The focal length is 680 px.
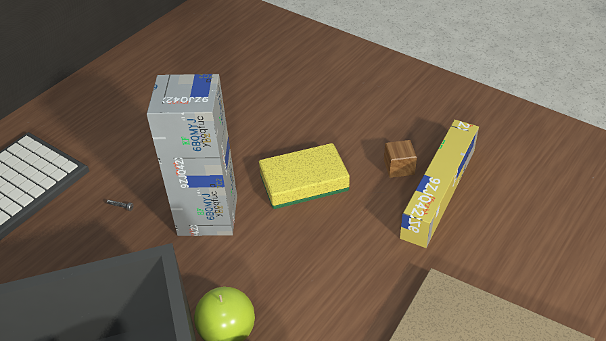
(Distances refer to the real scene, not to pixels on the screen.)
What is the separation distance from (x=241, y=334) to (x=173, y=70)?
54.6 centimetres

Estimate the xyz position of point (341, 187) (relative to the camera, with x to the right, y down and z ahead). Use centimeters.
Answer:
(5.1, 2.3, 90.8)

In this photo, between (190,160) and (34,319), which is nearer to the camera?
(34,319)

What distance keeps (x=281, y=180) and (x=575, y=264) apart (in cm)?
37.8

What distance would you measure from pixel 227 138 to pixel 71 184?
0.845 ft

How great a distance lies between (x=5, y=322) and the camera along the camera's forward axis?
70.0cm

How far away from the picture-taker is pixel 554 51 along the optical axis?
8.582ft

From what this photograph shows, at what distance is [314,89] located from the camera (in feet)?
3.53

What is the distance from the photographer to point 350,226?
0.87m

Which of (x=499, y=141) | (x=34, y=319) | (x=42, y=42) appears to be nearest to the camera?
(x=34, y=319)

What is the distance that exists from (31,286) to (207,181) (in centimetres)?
22.5

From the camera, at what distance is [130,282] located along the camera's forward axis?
714 mm

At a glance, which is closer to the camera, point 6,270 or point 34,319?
point 34,319

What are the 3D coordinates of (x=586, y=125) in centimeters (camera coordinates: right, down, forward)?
(41.5, -6.6, 99.6)

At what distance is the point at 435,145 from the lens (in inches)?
38.44

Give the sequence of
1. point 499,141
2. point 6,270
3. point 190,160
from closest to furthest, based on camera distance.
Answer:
1. point 190,160
2. point 6,270
3. point 499,141

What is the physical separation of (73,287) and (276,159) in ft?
1.09

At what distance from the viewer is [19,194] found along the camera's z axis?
91.0 centimetres

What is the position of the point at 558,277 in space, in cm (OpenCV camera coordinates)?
(30.4, 12.7, 80.7)

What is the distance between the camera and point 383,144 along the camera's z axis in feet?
3.22

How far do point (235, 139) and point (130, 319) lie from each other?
33.6 centimetres

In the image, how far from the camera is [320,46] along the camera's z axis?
115.9 centimetres
